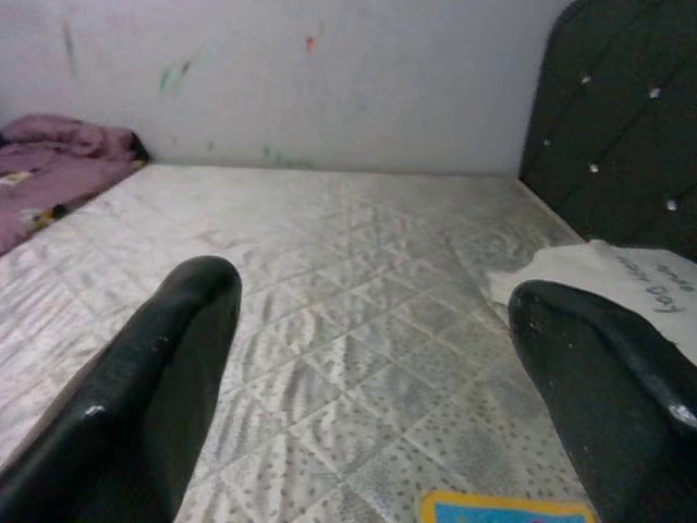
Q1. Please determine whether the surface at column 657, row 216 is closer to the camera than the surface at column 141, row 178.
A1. Yep

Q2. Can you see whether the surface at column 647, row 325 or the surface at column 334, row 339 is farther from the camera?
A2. The surface at column 334, row 339

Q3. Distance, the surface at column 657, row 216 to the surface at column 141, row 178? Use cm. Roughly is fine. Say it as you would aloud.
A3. One hundred thirty-four centimetres

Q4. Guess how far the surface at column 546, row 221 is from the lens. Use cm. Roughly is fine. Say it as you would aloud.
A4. One hundred sixteen centimetres

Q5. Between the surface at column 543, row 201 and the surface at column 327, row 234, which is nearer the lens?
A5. The surface at column 327, row 234

